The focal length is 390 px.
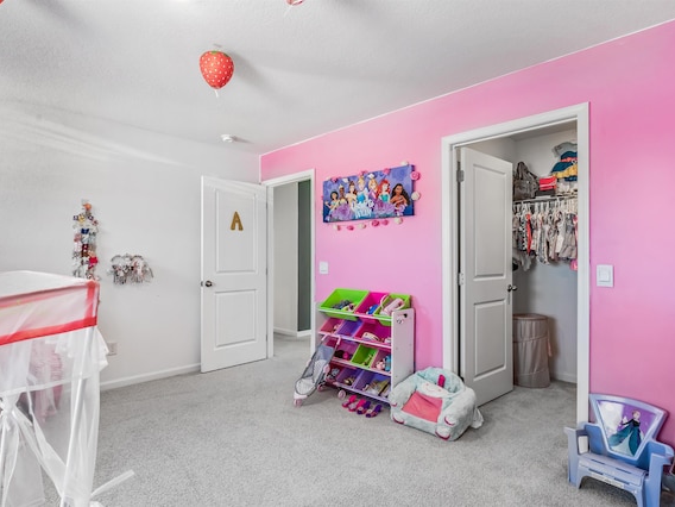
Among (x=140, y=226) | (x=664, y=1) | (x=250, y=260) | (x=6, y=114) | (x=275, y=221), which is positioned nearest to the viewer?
(x=664, y=1)

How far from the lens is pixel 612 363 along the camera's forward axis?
2205 millimetres

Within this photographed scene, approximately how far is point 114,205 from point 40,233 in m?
0.61

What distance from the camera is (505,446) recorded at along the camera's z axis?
2.38 metres

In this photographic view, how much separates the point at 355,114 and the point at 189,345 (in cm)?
271

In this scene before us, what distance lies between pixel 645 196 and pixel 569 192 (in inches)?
55.9

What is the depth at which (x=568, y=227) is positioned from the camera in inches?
132

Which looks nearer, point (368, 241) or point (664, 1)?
point (664, 1)

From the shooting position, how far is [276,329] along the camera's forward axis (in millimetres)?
5817

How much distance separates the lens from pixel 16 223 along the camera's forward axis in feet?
9.39

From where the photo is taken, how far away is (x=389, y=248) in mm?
3258

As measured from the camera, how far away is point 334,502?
181 centimetres

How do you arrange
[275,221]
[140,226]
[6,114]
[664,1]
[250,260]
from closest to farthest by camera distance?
[664,1], [6,114], [140,226], [250,260], [275,221]

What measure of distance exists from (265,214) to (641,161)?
330 centimetres

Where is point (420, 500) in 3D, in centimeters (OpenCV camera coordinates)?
(38, 115, 184)

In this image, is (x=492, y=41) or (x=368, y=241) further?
(x=368, y=241)

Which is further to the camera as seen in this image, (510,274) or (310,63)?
(510,274)

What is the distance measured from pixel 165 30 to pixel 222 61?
12.2 inches

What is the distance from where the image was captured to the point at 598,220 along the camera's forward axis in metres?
2.25

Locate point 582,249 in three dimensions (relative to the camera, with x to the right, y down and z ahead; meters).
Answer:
(1.39, -0.02, 2.29)

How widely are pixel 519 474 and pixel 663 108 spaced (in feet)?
6.59

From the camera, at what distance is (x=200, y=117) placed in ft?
10.7

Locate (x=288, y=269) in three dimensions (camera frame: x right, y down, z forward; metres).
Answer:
(-0.72, 0.23, 5.62)
